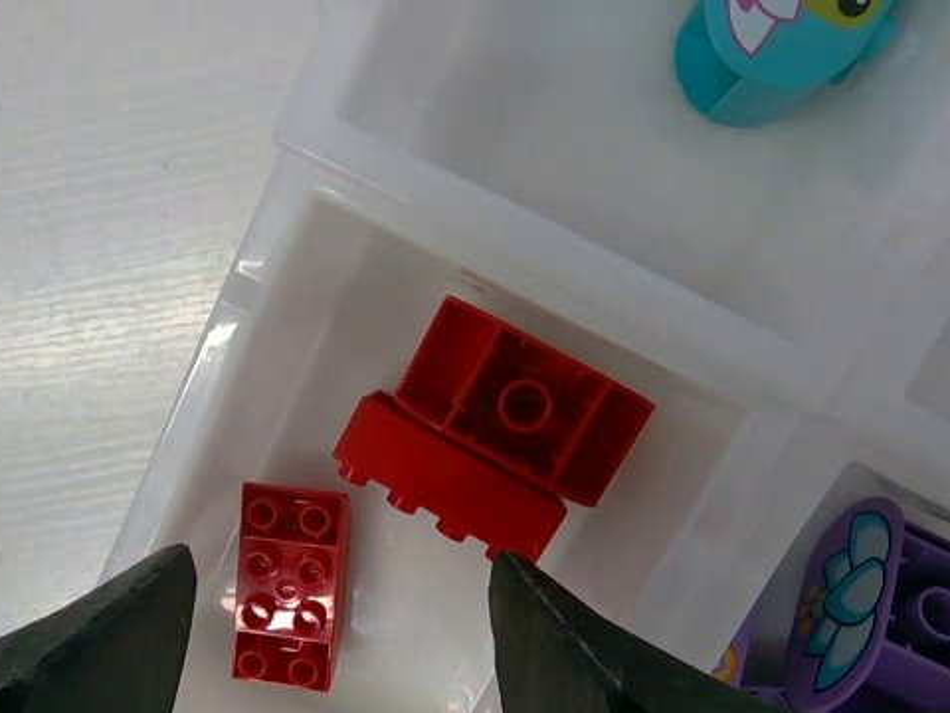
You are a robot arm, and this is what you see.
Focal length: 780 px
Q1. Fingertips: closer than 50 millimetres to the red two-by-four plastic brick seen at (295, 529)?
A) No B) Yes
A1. A

